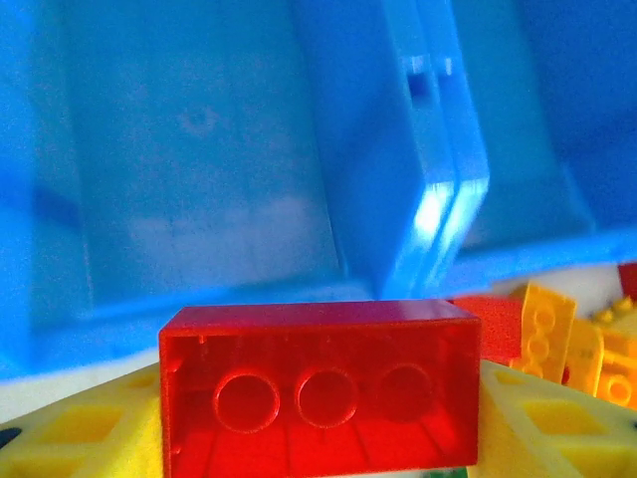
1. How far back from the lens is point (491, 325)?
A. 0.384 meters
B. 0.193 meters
B. 0.193 meters
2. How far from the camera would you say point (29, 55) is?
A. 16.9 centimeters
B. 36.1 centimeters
A. 16.9 centimeters
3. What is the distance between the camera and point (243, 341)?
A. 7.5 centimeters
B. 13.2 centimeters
A. 7.5 centimeters
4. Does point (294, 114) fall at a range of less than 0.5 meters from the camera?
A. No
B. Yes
B. Yes
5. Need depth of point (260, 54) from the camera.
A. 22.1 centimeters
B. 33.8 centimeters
A. 22.1 centimeters
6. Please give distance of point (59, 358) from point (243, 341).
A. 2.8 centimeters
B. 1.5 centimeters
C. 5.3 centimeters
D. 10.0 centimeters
D. 10.0 centimeters
